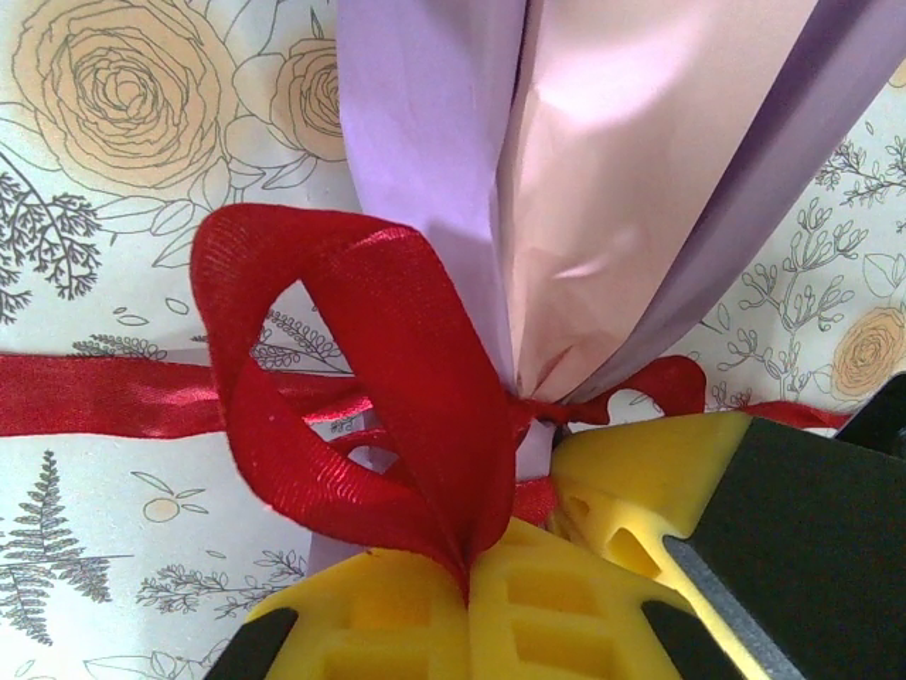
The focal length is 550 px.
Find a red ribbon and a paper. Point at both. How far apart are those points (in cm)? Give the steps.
Red ribbon: at (373, 275), depth ≈ 7.1 cm
Paper: at (640, 98), depth ≈ 8.0 cm
Difference across the image ≈ 4.7 cm
Depth difference = 8.0 - 7.1 = 0.9 cm
Total distance = √(difference across the image² + depth difference²) = √(4.7² + 0.9²) = 4.8 cm
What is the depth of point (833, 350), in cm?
21.0
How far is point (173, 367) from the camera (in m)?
0.134
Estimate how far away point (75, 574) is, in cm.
14.7
